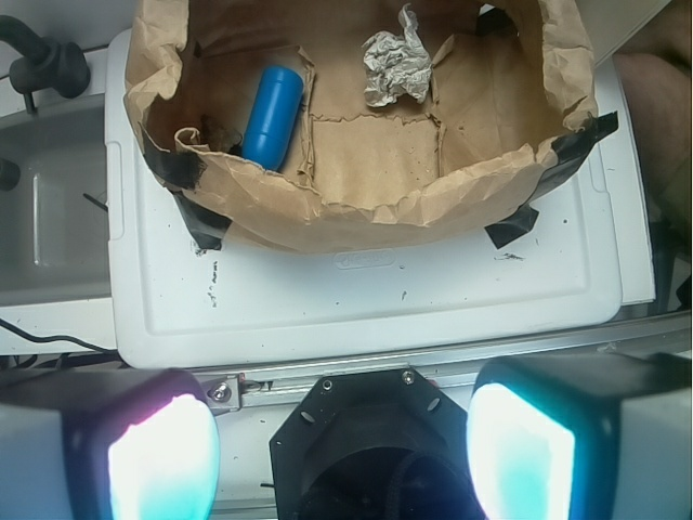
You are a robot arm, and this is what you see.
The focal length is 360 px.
**Question:** Give the depth of the surface at [420, 340] relative to the camera. Give it in cm.
**Answer:** 27.4 centimetres from the camera.

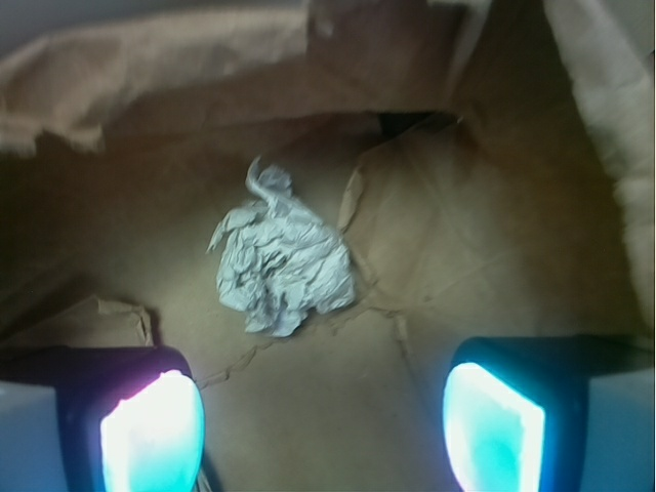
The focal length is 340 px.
**Question:** Give the depth of the brown paper bag @ [492, 226] relative to the camera. Give it in cm.
**Answer:** 15.2 centimetres from the camera.

